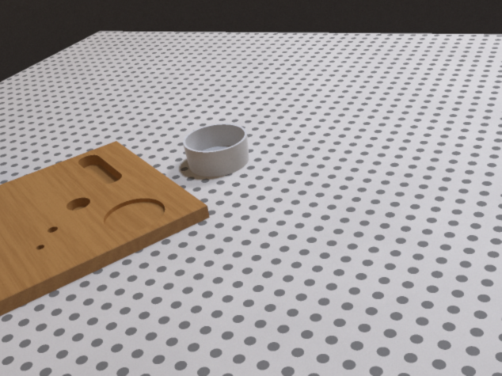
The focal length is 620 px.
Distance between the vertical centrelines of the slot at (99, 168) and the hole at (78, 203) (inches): 2.2
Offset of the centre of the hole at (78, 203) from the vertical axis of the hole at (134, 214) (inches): 2.1
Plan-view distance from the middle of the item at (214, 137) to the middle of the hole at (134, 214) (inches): 4.1
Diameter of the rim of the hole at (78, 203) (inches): 0.7
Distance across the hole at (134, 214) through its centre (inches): 1.8
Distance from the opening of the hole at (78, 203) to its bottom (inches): 0.3
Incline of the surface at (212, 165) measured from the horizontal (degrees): 87
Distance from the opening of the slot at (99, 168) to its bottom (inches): 0.4
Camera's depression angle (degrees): 30
